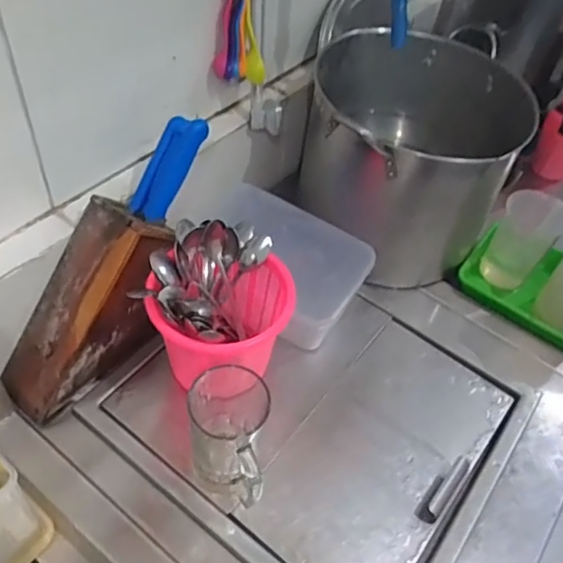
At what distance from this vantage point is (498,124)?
933 millimetres

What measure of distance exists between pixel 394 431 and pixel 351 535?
14.2cm

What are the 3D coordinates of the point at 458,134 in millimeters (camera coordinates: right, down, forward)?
(294, -243, 966)

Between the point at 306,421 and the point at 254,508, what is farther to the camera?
the point at 306,421

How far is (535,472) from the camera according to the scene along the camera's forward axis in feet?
2.305

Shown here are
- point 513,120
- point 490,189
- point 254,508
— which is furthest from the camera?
point 513,120

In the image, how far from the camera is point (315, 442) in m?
0.695

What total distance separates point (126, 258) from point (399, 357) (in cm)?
39.0

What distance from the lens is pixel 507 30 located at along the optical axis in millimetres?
971

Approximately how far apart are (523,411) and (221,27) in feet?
2.099

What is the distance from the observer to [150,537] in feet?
2.015

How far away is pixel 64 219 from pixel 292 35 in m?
0.500

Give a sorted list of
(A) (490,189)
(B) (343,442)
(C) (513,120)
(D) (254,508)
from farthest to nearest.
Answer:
(C) (513,120) → (A) (490,189) → (B) (343,442) → (D) (254,508)

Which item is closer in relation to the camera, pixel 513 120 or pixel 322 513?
pixel 322 513

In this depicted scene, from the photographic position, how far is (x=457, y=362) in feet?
2.633

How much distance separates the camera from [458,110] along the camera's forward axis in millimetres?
956

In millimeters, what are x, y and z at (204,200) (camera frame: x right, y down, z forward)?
(-112, -119, 844)

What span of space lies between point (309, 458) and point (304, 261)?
0.841 ft

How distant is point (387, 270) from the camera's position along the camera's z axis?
0.906 m

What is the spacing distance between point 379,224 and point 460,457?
0.356m

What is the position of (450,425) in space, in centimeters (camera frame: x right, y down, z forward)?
(21.3, 18.1, 73.0)

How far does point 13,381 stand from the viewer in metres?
0.693

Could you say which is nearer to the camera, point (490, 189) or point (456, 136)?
point (490, 189)
